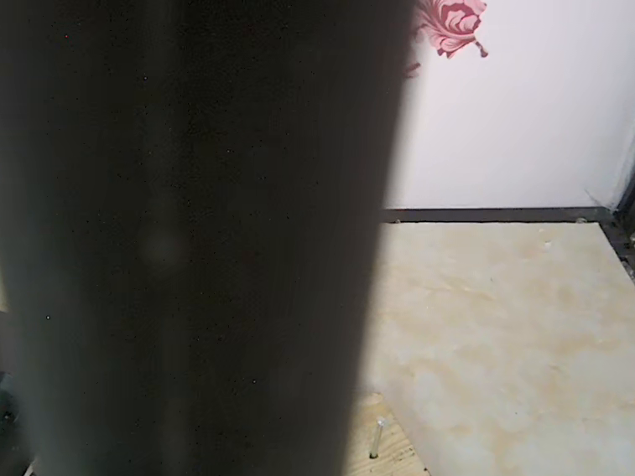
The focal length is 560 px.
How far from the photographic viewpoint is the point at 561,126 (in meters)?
0.674

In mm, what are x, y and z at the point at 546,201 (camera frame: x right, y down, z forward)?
(257, -45, 735)

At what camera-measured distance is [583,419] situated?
1.755ft

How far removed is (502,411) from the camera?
0.533 meters

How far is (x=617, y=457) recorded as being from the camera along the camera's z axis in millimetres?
516

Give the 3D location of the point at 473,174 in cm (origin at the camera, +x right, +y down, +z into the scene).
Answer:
(17.1, -7.2, 70.4)

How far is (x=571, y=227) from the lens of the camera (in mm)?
685

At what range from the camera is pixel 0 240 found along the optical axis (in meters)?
0.061

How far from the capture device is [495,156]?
27.15 inches

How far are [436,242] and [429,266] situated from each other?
1.35 inches

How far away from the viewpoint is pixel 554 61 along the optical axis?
623 mm

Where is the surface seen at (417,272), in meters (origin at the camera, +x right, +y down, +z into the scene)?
(0.095, 0.030, 0.626)

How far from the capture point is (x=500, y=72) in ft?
2.049
